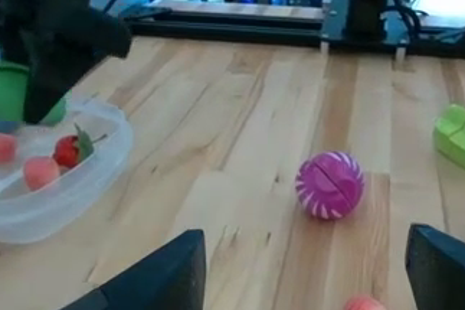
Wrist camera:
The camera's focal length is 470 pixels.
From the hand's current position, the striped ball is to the right.
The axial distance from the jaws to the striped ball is 24.5 centimetres.
